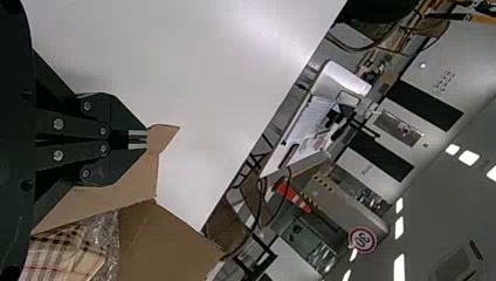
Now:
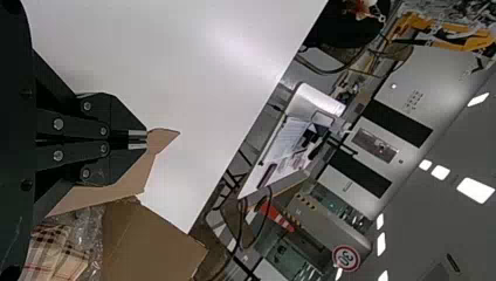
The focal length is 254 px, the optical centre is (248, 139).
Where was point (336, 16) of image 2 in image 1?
out of view
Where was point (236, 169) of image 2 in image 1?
[258, 150]
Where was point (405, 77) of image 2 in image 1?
[436, 56]
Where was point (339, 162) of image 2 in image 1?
[360, 144]
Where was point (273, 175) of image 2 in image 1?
[294, 155]
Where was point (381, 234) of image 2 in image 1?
[400, 218]
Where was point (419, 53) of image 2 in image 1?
[454, 29]
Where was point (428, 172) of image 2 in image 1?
[455, 157]
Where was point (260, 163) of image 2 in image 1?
[283, 142]
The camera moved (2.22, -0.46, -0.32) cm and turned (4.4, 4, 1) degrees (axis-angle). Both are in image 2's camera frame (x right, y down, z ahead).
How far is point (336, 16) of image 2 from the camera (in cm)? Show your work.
Match in image 1: out of view, so can't triangulate
Estimated depth ≈ 101.5 cm
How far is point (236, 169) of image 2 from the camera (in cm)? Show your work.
Match in image 1: (258, 150)
Lens distortion: small
Corrected for the turn = (258, 150) rotated by (-4.4, -4, -1) degrees = (241, 170)
Parallax in x = 241 - 236 = 5 px, too small to triangulate
Estimated depth ≈ 283.6 cm
